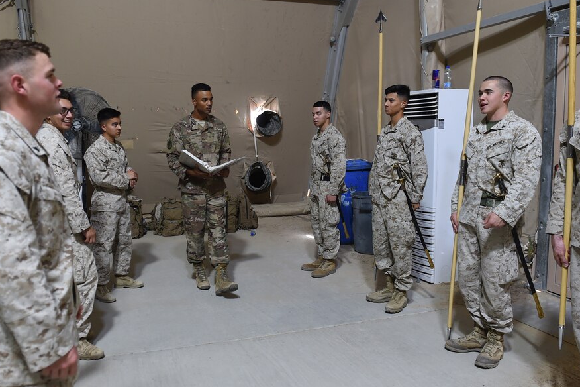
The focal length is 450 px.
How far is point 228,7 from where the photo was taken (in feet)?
20.8

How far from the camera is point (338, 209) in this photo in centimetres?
435

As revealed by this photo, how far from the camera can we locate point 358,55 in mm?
6537

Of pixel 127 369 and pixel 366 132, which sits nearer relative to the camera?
pixel 127 369

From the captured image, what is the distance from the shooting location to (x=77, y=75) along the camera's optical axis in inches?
232

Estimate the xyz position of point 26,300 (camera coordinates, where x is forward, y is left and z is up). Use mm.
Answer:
(1100, 652, -265)

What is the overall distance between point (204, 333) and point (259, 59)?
468 cm

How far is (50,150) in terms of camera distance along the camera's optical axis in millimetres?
2590

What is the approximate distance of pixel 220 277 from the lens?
383 cm

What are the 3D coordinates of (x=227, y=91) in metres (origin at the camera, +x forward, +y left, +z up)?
(6.72, 0.93, 1.51)

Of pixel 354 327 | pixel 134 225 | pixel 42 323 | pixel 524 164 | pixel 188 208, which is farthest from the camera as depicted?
pixel 134 225

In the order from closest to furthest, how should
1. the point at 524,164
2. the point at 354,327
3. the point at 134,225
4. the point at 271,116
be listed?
the point at 524,164
the point at 354,327
the point at 134,225
the point at 271,116

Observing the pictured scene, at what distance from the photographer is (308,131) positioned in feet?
24.0

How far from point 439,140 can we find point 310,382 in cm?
237

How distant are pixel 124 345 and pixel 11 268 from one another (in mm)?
2034

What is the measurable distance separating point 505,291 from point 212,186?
239 cm

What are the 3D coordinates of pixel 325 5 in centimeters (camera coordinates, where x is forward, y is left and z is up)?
(684, -52, 279)

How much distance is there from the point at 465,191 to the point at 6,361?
8.10ft

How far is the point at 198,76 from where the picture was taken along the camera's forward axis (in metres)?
6.51

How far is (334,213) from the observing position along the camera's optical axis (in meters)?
4.35

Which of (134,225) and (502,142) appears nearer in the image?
(502,142)

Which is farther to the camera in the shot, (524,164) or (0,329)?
(524,164)

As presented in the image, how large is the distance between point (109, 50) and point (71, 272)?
17.5ft
